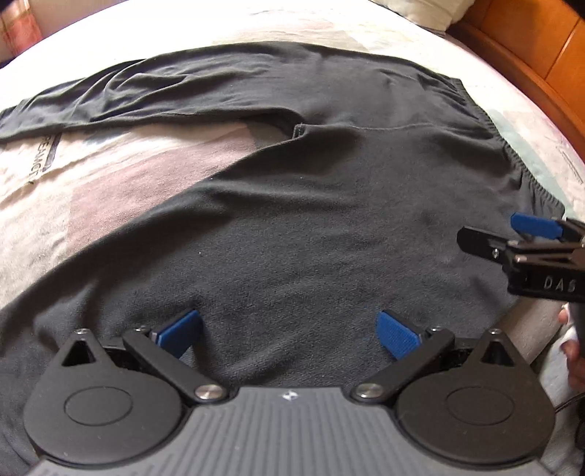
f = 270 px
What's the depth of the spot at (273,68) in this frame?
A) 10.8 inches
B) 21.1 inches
A
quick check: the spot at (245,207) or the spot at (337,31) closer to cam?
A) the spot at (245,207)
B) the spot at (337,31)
A
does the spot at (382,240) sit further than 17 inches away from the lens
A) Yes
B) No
B
